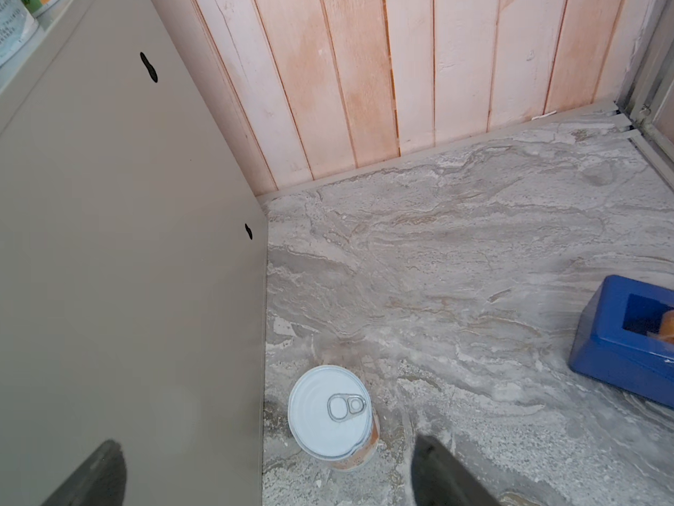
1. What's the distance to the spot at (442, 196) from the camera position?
Depth: 505 millimeters.
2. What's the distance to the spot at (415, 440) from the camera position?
Depth: 353 millimeters.
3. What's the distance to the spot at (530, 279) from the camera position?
Depth: 421 millimeters.
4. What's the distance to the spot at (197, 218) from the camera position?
Depth: 319 millimeters.
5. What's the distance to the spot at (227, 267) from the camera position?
Depth: 364 millimeters.
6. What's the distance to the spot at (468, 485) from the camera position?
Depth: 80 millimeters.
